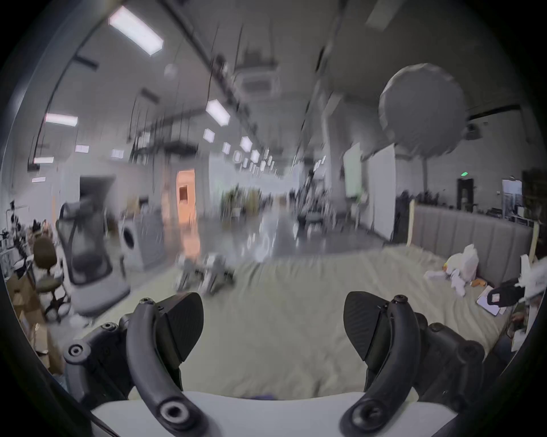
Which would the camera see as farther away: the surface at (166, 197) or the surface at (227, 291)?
The surface at (166, 197).
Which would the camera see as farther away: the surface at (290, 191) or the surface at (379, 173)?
The surface at (290, 191).
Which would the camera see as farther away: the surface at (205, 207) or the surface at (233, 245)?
The surface at (205, 207).
